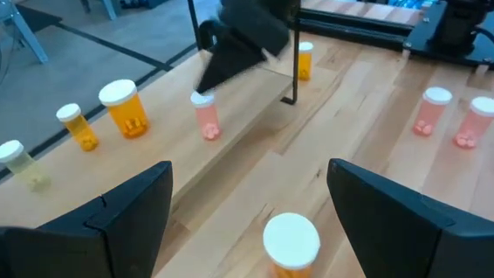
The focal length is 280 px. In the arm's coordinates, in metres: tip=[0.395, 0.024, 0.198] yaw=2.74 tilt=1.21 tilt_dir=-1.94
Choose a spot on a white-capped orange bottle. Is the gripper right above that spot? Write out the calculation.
White-capped orange bottle: at (291, 238)
Where the gripper would land: below the picture
Gap right in the picture ~ 0.031 m
Gap up in the picture ~ 0.042 m
Picture right, in the arm's axes = (cos(yaw), sin(yaw)) = (cos(2.74), sin(2.74)) = (-0.920, 0.391)
Picture up, in the arm's axes = (-sin(yaw), cos(yaw)) = (-0.391, -0.920)
Move = gap right * picture right + gap up * picture up = 0.031 * (-0.920, 0.391) + 0.042 * (-0.391, -0.920) = (-0.045, -0.027) m
Target = tip + move = (0.395, 0.024) + (-0.045, -0.027) = (0.350, -0.003) m
Distance to move = sqrt((-0.045)**2 + (-0.027)**2) = 0.052 m
Lined up (within 0.02 m)? 0.052 >= 0.02, so no
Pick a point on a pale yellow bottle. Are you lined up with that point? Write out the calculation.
Pale yellow bottle: at (10, 155)
Where the gripper would land: below the picture
Gap right in the picture ~ -0.248 m
Gap up in the picture ~ 0.131 m
Picture right, in the arm's axes = (cos(yaw), sin(yaw)) = (cos(2.74), sin(2.74)) = (-0.920, 0.391)
Picture up, in the arm's axes = (-sin(yaw), cos(yaw)) = (-0.391, -0.920)
Move = gap right * picture right + gap up * picture up = -0.248 * (-0.920, 0.391) + 0.131 * (-0.391, -0.920) = (0.177, -0.217) m
Target = tip + move = (0.395, 0.024) + (0.177, -0.217) = (0.572, -0.193) m
Distance to move = sqrt(0.177**2 + (-0.217)**2) = 0.280 m
Lined up (within 0.02 m)? 0.280 >= 0.02, so no
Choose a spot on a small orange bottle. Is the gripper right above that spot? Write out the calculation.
Small orange bottle: at (119, 97)
Where the gripper would land: below the picture
Gap right in the picture ~ -0.144 m
Gap up in the picture ~ 0.201 m
Picture right, in the arm's axes = (cos(yaw), sin(yaw)) = (cos(2.74), sin(2.74)) = (-0.920, 0.391)
Picture up, in the arm's axes = (-sin(yaw), cos(yaw)) = (-0.391, -0.920)
Move = gap right * picture right + gap up * picture up = -0.144 * (-0.920, 0.391) + 0.201 * (-0.391, -0.920) = (0.054, -0.241) m
Target = tip + move = (0.395, 0.024) + (0.054, -0.241) = (0.449, -0.217) m
Distance to move = sqrt(0.054**2 + (-0.241)**2) = 0.247 m
Lined up (within 0.02 m)? 0.247 >= 0.02, so no
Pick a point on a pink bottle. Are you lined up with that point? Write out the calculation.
Pink bottle: at (436, 97)
Where the gripper would land: below the picture
Gap right in the picture ~ 0.229 m
Gap up in the picture ~ 0.199 m
Picture right, in the arm's axes = (cos(yaw), sin(yaw)) = (cos(2.74), sin(2.74)) = (-0.920, 0.391)
Picture up, in the arm's axes = (-sin(yaw), cos(yaw)) = (-0.391, -0.920)
Move = gap right * picture right + gap up * picture up = 0.229 * (-0.920, 0.391) + 0.199 * (-0.391, -0.920) = (-0.288, -0.094) m
Target = tip + move = (0.395, 0.024) + (-0.288, -0.094) = (0.107, -0.070) m
Distance to move = sqrt((-0.288)**2 + (-0.094)**2) = 0.303 m
Lined up (within 0.02 m)? 0.303 >= 0.02, so no
